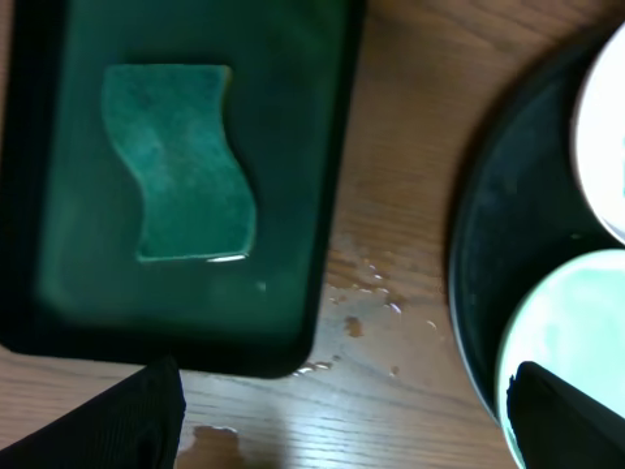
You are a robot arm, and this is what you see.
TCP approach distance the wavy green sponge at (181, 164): 17 cm
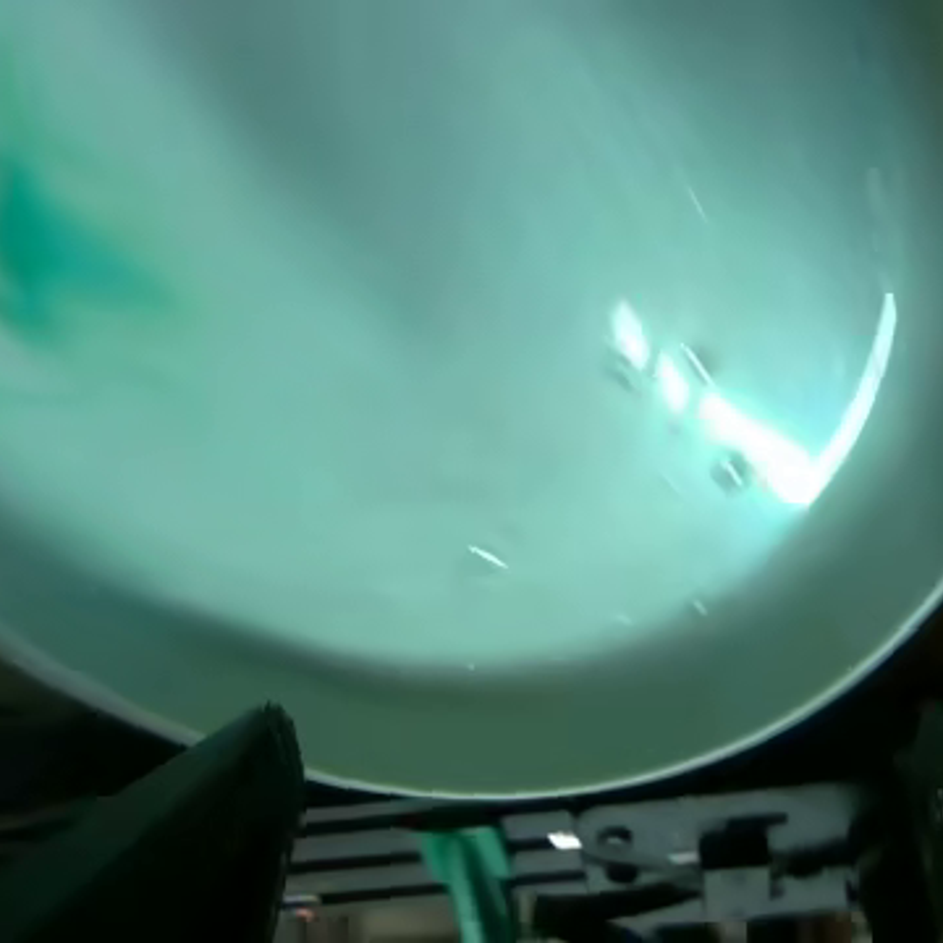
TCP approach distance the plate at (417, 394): 6 cm
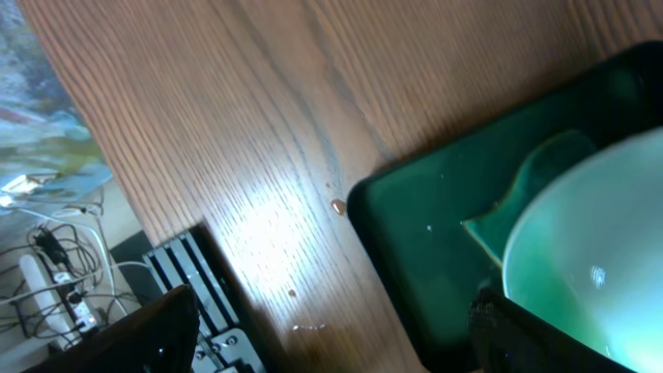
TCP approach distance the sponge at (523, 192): 17 cm
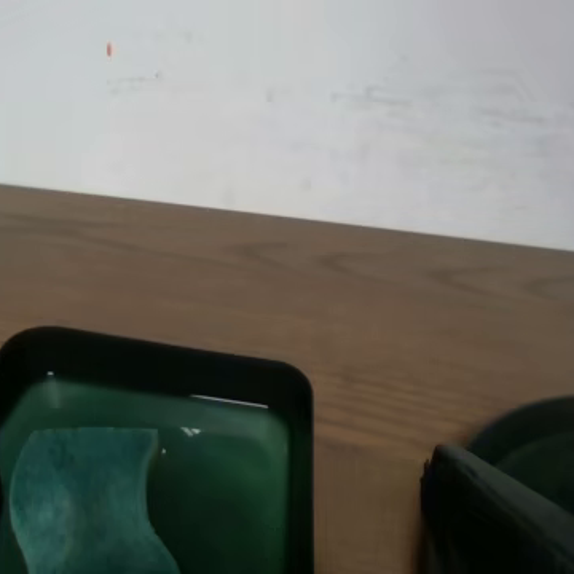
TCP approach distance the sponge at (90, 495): 10 cm
